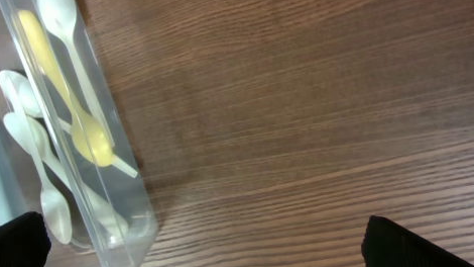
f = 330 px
The yellow spoon seen at column 97, row 151 lies ahead of the gripper tips, along the gripper axis, by 17.9 cm.
Horizontally, the yellow spoon seen at column 97, row 151 is offset from the gripper to the left.
